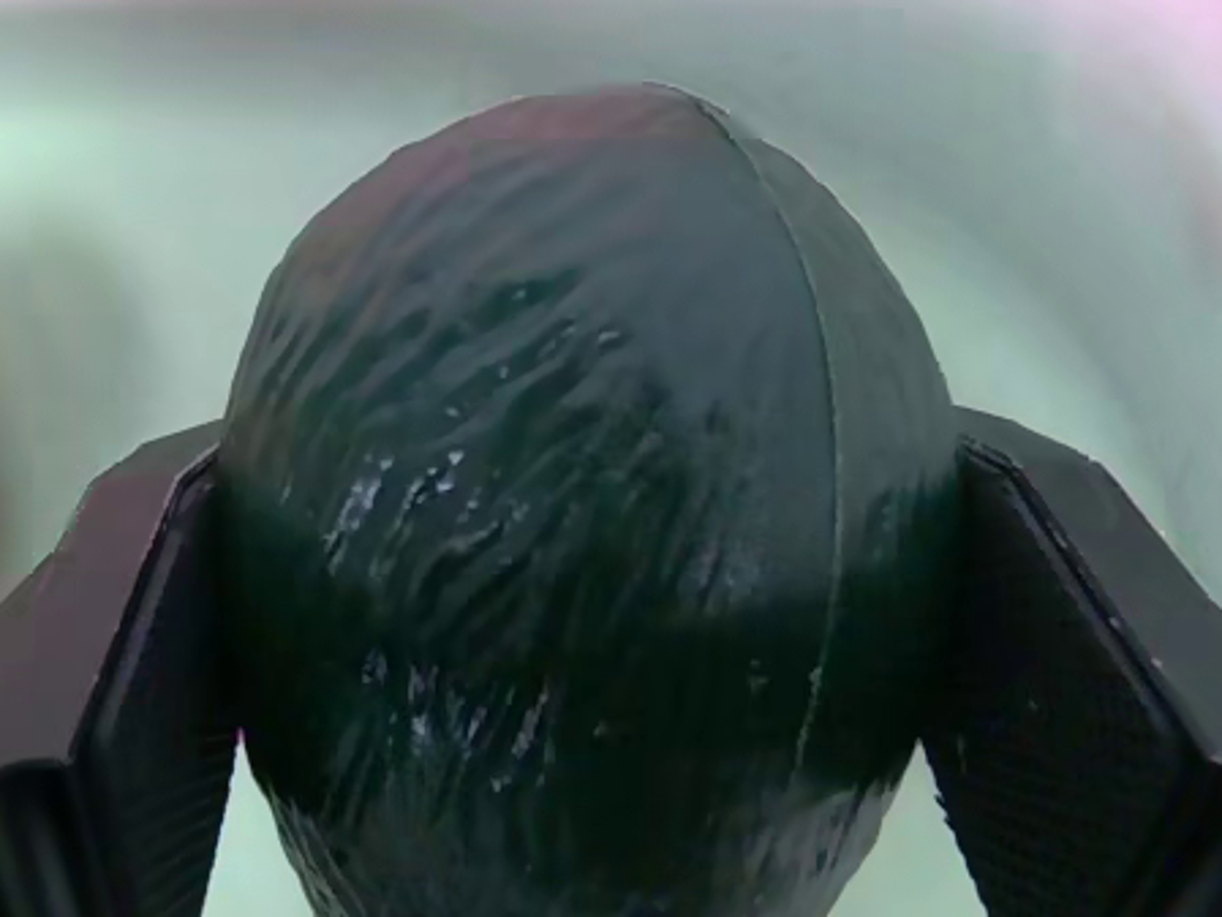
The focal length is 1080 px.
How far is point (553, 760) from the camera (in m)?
0.064
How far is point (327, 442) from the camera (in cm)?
7.0
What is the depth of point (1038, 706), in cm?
7.0
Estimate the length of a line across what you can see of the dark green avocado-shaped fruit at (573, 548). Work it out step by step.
True size ≈ 5.1 cm
Edges: (219, 548), (948, 548)
Size in the image = 948 - 219 = 729 px
